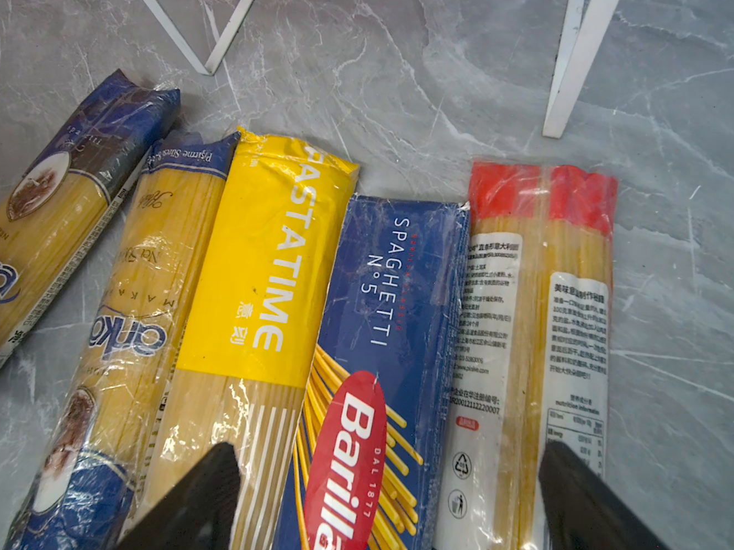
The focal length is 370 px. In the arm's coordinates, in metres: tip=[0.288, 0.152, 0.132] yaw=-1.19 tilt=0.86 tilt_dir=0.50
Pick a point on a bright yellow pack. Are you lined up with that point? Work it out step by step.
Bright yellow pack: at (236, 398)
Where the gripper would land if lowered vertically: (415, 437)
Error right in the picture ≈ -0.093 m
Error up in the picture ≈ 0.017 m
Picture right, in the arm's axes = (cos(yaw), sin(yaw)) = (cos(-1.19), sin(-1.19)) = (0.372, -0.928)
Picture up, in the arm's axes = (-sin(yaw), cos(yaw)) = (0.928, 0.372)
Move = error right * picture right + error up * picture up = -0.093 * (0.372, -0.928) + 0.017 * (0.928, 0.372) = (-0.019, 0.093) m
Goal = tip + move = (0.288, 0.152) + (-0.019, 0.093) = (0.269, 0.245) m
Distance to move = sqrt((-0.019)^2 + 0.093^2) = 0.095 m
Lined up (within 0.02 m)? 0.095 >= 0.02, so no
